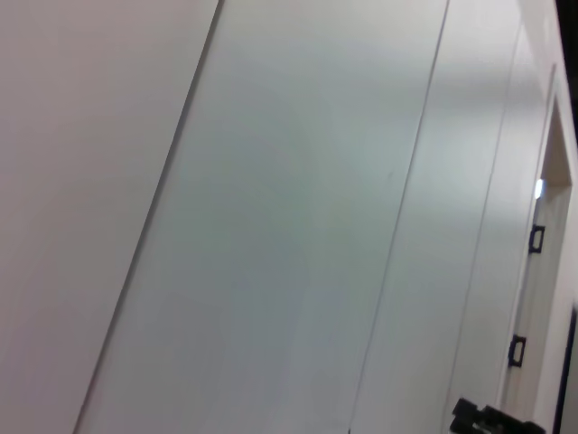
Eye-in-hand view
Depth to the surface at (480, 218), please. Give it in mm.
~1026 millimeters
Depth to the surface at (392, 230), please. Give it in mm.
~705 millimeters
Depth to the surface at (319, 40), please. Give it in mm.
~514 millimeters
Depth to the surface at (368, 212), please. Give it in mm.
~640 millimeters
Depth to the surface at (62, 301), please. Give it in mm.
~330 millimeters
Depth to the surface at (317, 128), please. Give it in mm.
~531 millimeters
